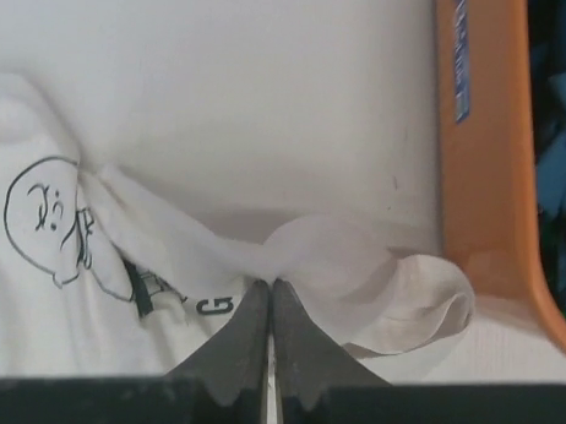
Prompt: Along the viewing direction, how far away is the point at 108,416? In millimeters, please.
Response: About 31 millimeters.

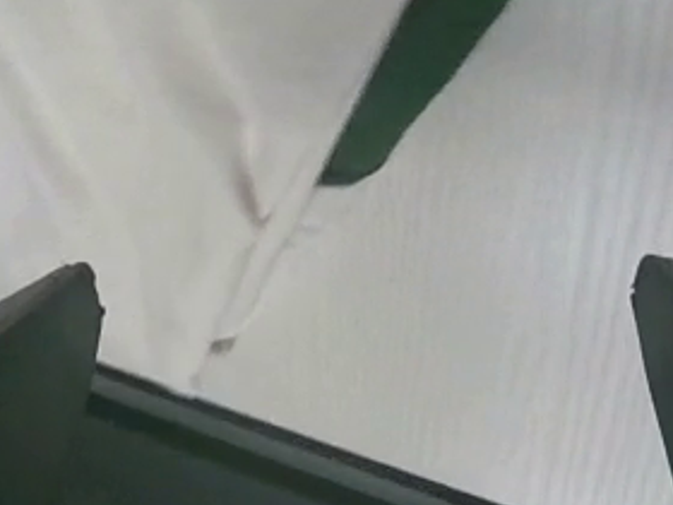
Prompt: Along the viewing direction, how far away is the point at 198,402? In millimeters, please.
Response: About 388 millimeters.

